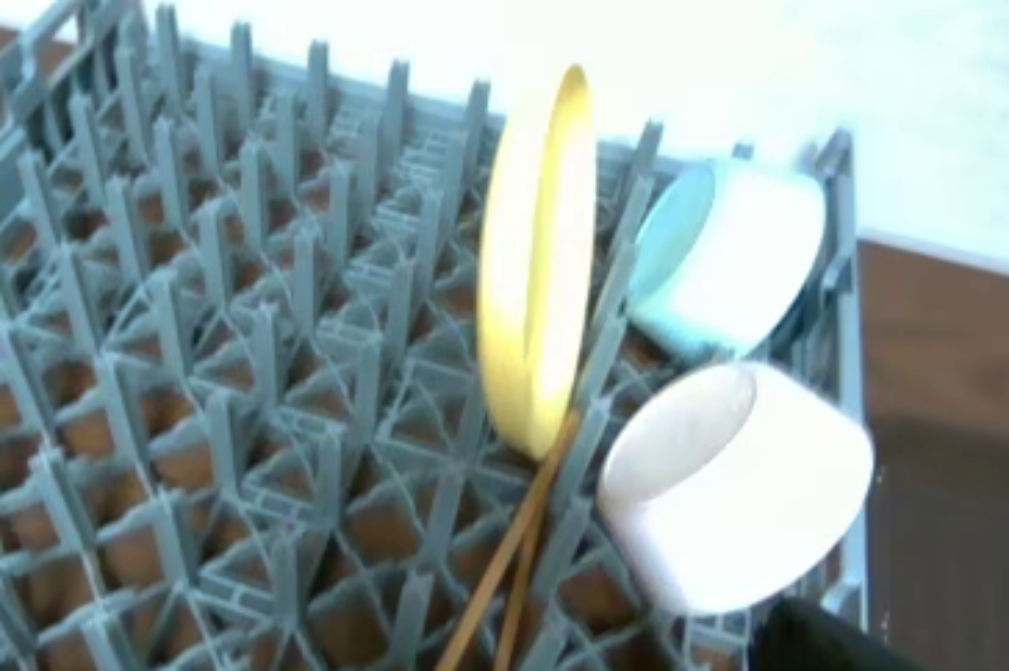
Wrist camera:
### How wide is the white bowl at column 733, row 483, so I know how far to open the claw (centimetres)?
The estimated width of the white bowl at column 733, row 483 is 10.5cm.

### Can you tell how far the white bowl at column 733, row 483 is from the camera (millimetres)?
Along the camera's viewing axis, the white bowl at column 733, row 483 is 343mm out.

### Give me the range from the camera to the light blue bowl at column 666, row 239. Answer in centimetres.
The light blue bowl at column 666, row 239 sits 47.1cm from the camera.

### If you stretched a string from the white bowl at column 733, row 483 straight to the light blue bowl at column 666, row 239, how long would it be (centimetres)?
distance from the white bowl at column 733, row 483 to the light blue bowl at column 666, row 239 is roughly 16.6cm

